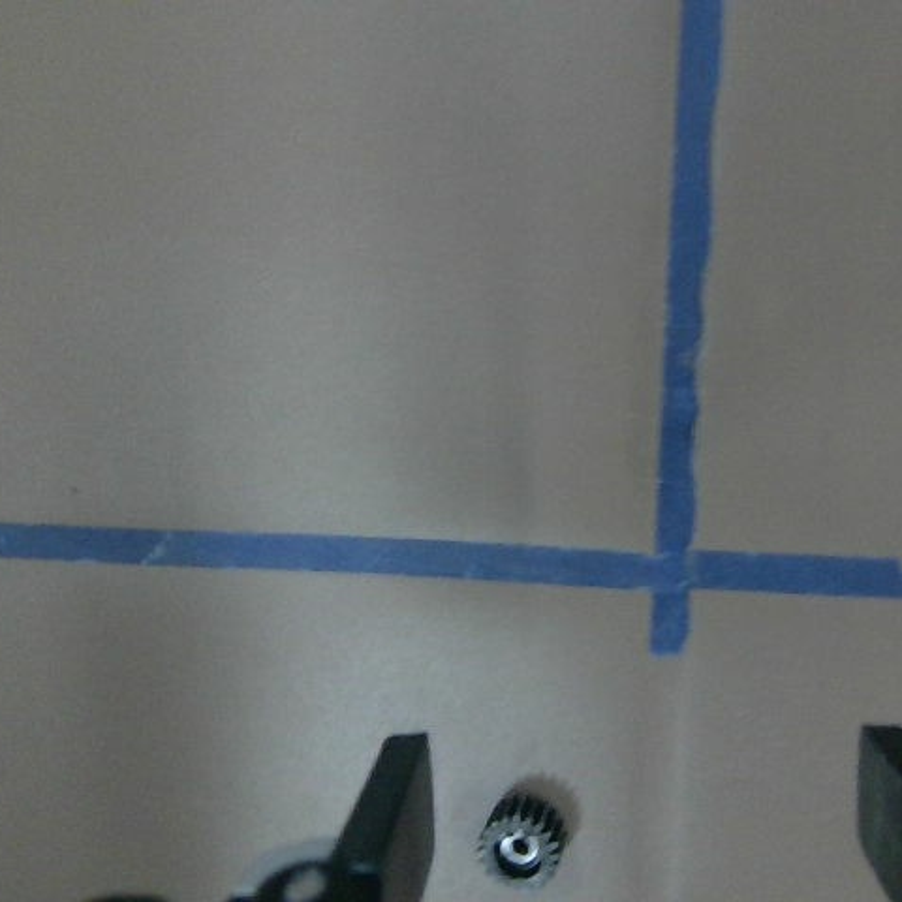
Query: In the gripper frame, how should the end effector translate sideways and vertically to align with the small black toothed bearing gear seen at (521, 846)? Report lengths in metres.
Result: Left 0.03 m, down 0.06 m
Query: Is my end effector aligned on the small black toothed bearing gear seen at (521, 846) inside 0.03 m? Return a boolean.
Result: False
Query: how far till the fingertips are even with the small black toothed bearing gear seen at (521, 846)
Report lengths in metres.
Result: Around 0.07 m
